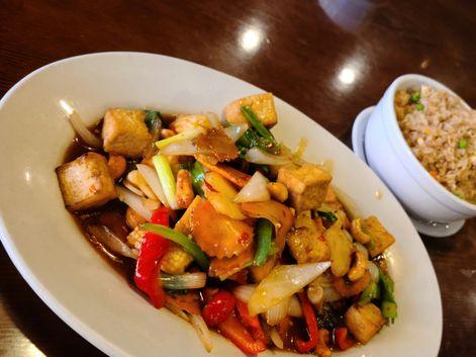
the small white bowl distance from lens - 488 millimetres
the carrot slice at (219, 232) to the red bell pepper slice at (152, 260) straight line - 41 millimetres
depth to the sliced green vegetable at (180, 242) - 360 millimetres
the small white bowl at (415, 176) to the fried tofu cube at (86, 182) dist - 252 millimetres
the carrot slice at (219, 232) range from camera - 359 millimetres
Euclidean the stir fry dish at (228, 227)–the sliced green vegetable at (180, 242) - 29 millimetres
